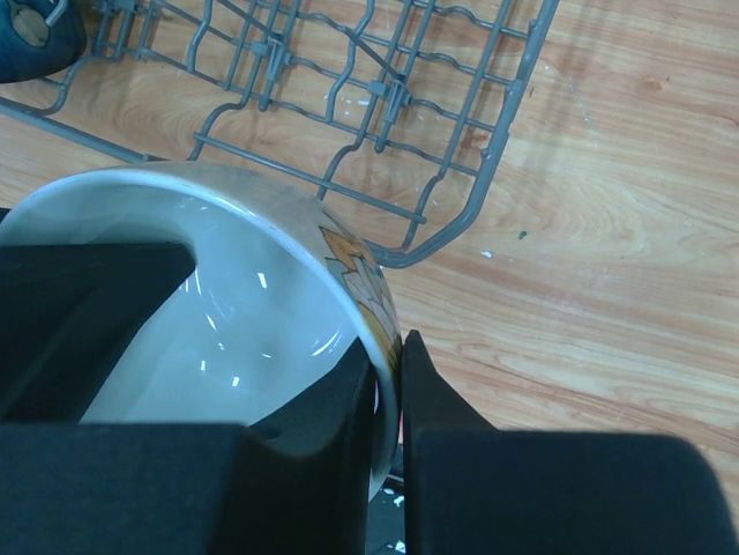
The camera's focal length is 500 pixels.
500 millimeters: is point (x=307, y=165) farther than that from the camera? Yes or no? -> no
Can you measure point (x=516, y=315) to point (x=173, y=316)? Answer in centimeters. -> 20.9 centimeters
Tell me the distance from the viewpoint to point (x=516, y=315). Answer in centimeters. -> 30.9 centimeters
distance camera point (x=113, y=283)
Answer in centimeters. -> 14.6 centimeters
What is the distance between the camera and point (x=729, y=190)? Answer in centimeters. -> 27.4 centimeters
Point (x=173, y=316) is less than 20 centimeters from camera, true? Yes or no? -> yes
